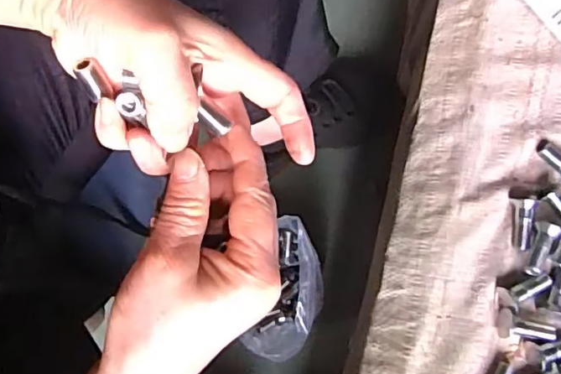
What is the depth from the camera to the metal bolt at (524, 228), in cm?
38.1
